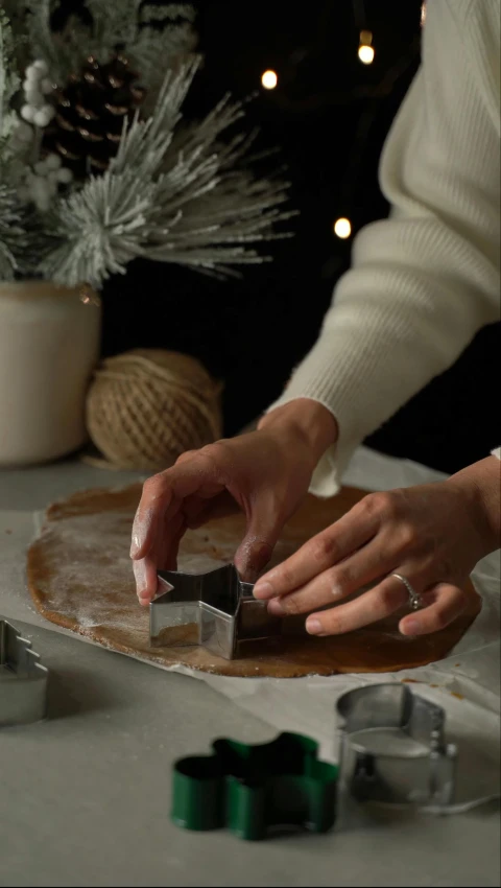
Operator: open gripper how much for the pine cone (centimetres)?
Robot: Approximately 5.7 cm.
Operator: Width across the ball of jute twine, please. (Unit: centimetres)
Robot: Looks like 9.8 cm.
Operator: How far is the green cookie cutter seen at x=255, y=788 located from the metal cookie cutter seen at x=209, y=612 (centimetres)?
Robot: approx 19.4 cm
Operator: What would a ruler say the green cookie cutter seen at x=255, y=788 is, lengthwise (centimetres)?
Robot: 8.5 cm end to end.
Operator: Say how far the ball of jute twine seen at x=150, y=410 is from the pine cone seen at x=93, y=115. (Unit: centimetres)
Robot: Best guess: 23.8 cm.
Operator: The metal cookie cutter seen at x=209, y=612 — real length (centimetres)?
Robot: I'd put the metal cookie cutter seen at x=209, y=612 at 8.2 cm.
